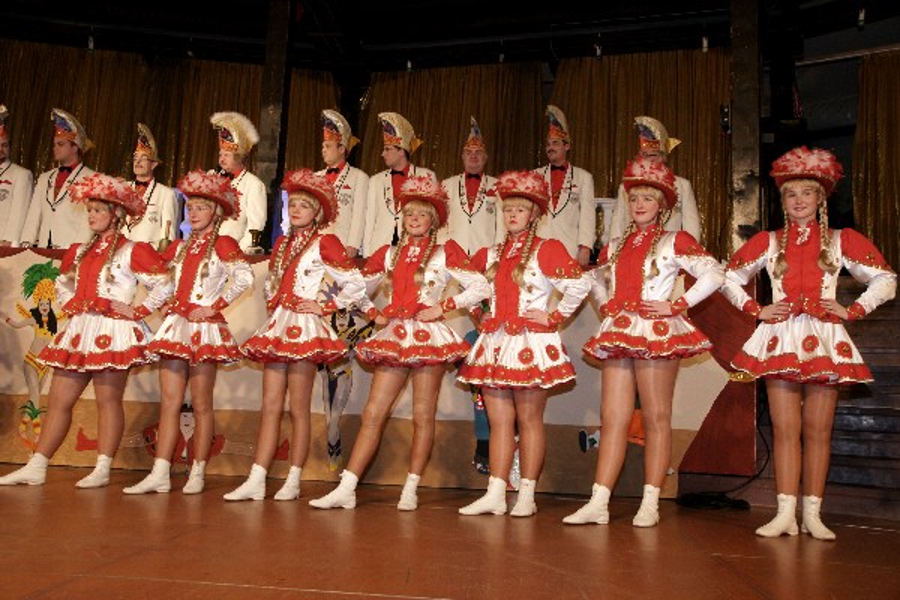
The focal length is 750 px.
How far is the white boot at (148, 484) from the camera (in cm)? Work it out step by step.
Edges: (123, 489), (170, 489)
Real span ≈ 23.8 cm
Span in pixels = 170 - 123 = 47 px
Distance = focal length × real span / span in pixels = 750 × 23.8 / 47 = 379.8 cm
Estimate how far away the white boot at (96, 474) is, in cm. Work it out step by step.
Edges: (109, 456), (83, 488)
Real span ≈ 21.5 cm
Span in pixels = √((109 - 83)² + (488 - 456)²) = 41 px
Distance = focal length × real span / span in pixels = 750 × 21.5 / 41 = 393.3 cm
